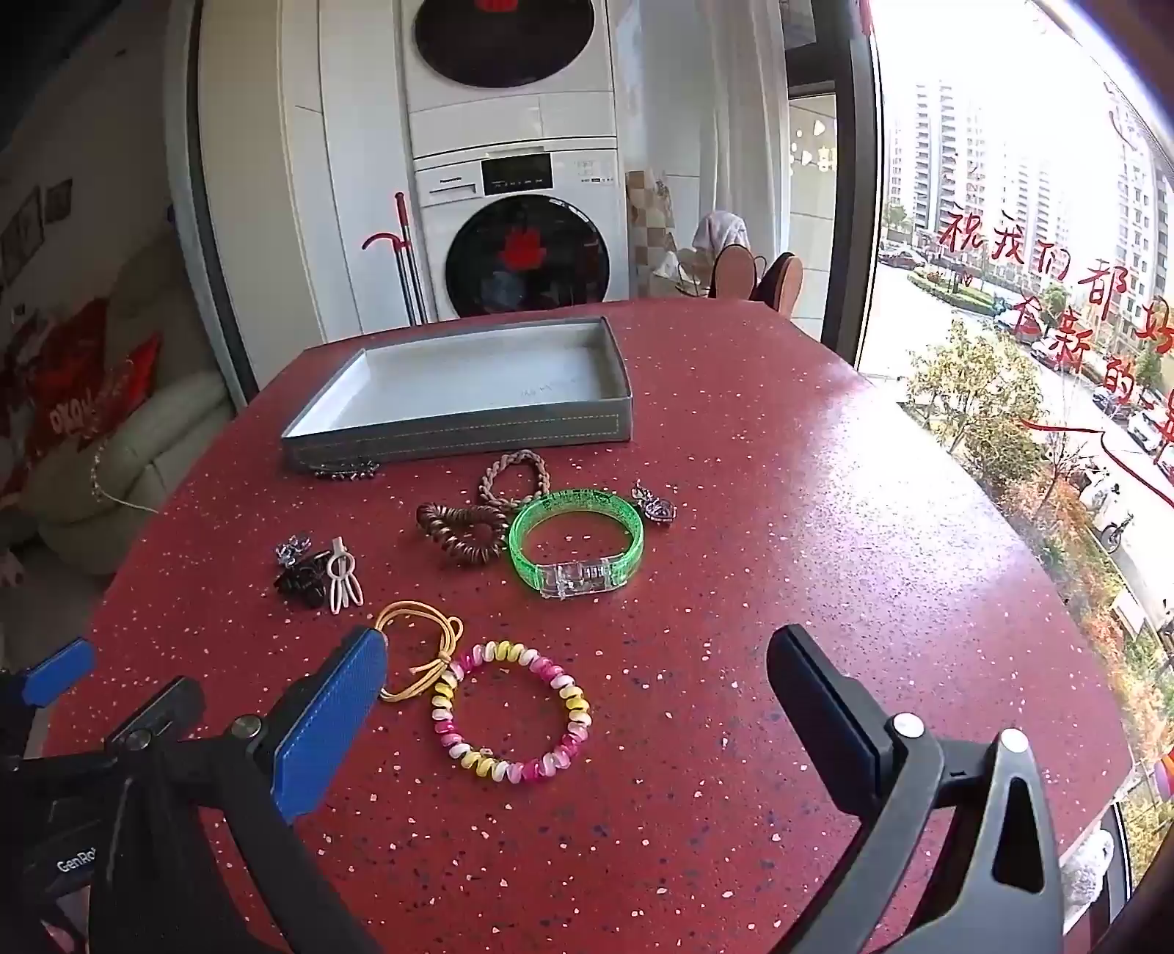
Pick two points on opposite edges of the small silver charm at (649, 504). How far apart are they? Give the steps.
True size ≈ 3.2 cm
Endpoints: (631, 492), (673, 520)
Size in pixels = sqrt((673 - 631)^2 + (520 - 492)^2) = 50 px
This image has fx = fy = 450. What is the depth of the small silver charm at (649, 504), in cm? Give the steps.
Depth = focal length * true size / size in pixels = 450 * 3.2 / 50 = 28.8 cm
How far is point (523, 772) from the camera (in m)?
0.154
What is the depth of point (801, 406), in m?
0.368
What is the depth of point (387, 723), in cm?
17.6
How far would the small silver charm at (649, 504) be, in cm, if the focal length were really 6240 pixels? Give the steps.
Depth = focal length * true size / size in pixels = 6240 * 3.2 / 50 = 399.4 cm
